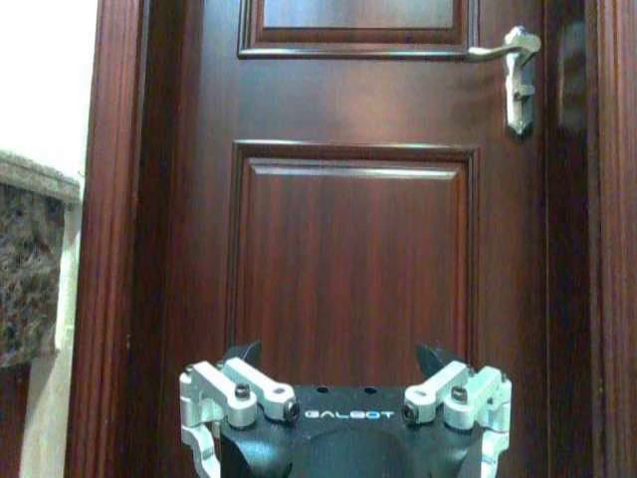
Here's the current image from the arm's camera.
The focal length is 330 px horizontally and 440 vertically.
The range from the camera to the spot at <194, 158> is 0.627 m.
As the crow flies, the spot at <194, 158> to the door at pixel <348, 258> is 0.330 m.
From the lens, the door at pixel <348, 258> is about 0.602 m away.
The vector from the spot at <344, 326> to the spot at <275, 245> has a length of 0.171 m.
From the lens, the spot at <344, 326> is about 0.596 m away.
